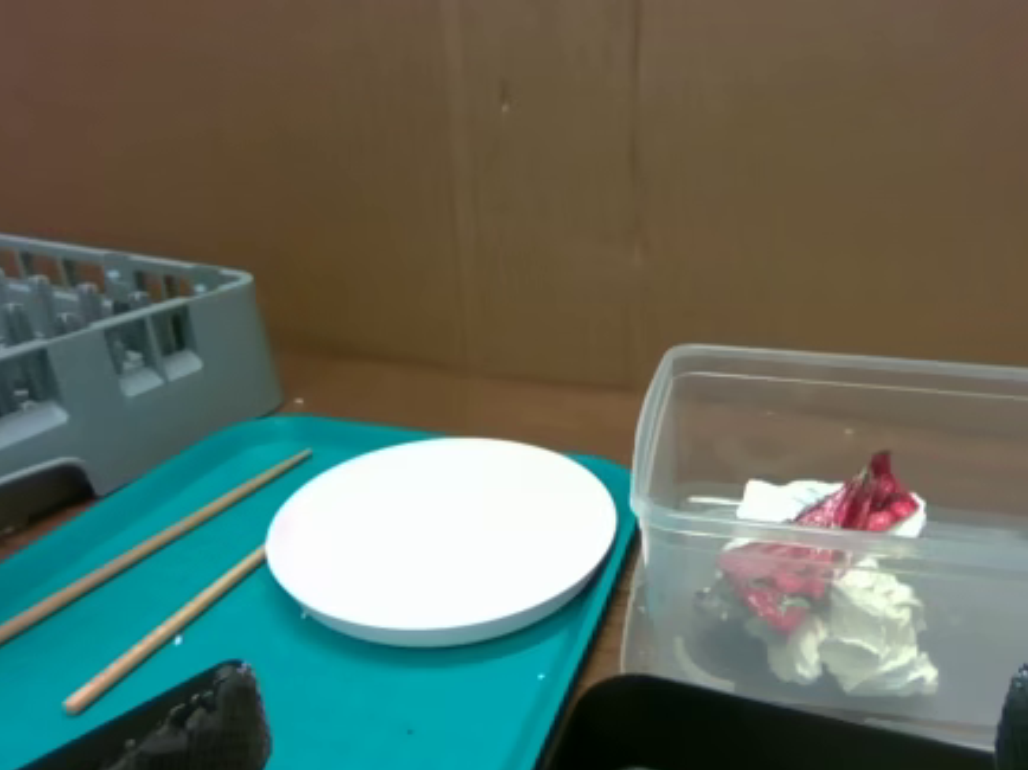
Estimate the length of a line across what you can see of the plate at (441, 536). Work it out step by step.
Real size: about 17.8 cm
Edge pixels: (266, 542), (609, 542)
Size in the image = 609 - 266 = 343 px
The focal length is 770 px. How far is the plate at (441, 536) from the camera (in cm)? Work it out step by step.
Depth = focal length * real size / size in the image = 770 * 17.8 / 343 = 40.0 cm
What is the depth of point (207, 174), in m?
0.664
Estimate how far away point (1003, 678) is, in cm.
30.2
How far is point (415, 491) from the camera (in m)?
0.469
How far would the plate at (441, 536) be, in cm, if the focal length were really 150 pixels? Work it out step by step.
Depth = focal length * real size / size in the image = 150 * 17.8 / 343 = 7.8 cm
